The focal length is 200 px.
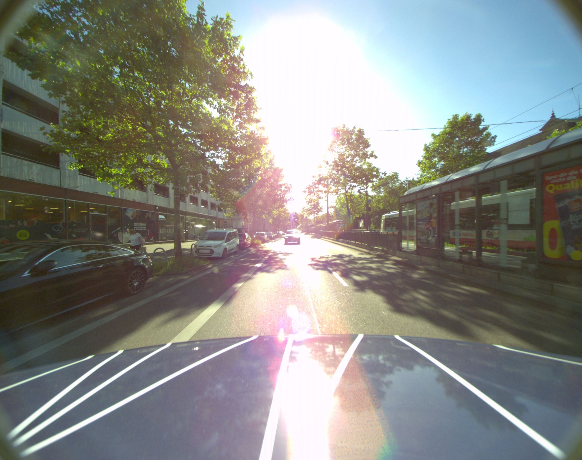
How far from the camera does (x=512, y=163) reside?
493 centimetres

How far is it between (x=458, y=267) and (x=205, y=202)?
41.5 m

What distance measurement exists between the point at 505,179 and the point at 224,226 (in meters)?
62.0

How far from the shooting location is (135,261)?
5.37 meters

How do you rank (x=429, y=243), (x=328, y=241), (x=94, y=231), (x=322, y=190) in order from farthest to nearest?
1. (x=328, y=241)
2. (x=322, y=190)
3. (x=94, y=231)
4. (x=429, y=243)

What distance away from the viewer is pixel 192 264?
28.6 feet

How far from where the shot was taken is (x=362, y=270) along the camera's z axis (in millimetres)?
8149

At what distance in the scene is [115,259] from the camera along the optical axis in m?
4.87

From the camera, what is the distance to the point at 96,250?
455cm

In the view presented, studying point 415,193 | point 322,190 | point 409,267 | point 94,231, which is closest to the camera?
point 409,267

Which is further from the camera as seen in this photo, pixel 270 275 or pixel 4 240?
pixel 4 240

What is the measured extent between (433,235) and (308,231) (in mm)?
65400

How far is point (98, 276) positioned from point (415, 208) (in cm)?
1131

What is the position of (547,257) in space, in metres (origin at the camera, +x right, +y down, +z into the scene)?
(5.00, 0.50, 4.01)

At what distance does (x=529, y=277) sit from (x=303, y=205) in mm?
55123

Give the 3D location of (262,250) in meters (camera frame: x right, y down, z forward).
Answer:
(-2.57, 1.58, 17.46)

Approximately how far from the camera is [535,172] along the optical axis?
4.23 m

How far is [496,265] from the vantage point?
21.8 ft

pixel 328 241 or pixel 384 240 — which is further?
pixel 328 241

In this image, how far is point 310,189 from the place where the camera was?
2076 centimetres

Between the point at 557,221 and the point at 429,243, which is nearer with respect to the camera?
the point at 557,221

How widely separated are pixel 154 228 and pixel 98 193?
502 cm

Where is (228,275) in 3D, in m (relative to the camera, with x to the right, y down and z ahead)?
(-2.53, 1.70, 8.06)
